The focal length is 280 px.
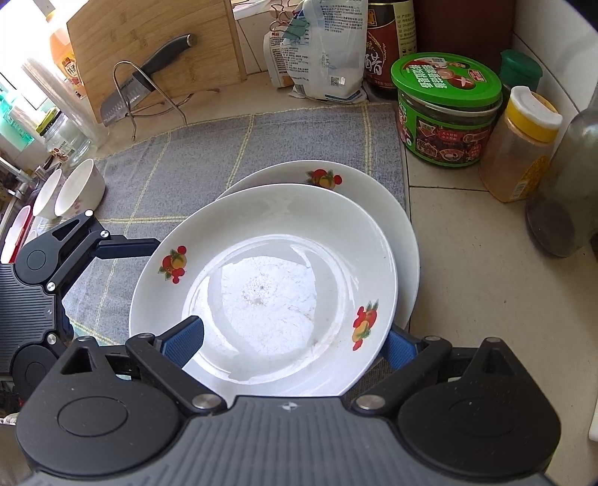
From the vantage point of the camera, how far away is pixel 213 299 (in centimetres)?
17.8

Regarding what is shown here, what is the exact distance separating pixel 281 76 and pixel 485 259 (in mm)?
333

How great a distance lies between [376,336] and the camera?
0.12 metres

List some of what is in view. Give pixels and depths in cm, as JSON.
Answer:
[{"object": "grey checked mat", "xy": [209, 157], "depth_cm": 32.3}, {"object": "tabletop", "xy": [467, 262], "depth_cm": 18.9}]

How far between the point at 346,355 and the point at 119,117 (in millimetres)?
528

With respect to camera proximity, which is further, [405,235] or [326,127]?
[326,127]

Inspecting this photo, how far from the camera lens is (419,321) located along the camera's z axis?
0.18 m

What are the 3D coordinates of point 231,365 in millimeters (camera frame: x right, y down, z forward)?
(-34, 63, 150)

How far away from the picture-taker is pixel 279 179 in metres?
0.23

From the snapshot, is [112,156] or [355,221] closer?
[355,221]

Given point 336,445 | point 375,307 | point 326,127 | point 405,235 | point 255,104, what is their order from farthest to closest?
point 255,104, point 326,127, point 405,235, point 375,307, point 336,445

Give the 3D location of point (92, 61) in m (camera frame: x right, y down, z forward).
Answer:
(-0.353, -0.349, 0.306)

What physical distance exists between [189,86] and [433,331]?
1.316ft

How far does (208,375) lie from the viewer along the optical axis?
0.15 m

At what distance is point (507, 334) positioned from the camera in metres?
0.16

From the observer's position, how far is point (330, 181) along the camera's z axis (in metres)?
0.22

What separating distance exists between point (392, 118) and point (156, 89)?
331 mm

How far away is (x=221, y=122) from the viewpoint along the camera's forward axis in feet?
1.14
